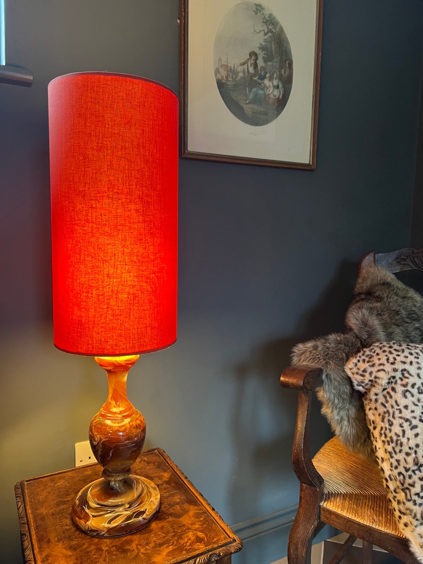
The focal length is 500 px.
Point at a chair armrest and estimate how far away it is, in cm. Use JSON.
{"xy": [301, 426], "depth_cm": 95.7}
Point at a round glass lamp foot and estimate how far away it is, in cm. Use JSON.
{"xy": [116, 461], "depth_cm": 81.2}
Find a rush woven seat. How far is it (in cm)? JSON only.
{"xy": [354, 488], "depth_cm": 96.3}
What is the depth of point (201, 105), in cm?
106.0
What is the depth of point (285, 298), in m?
1.25
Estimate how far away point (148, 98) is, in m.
0.71
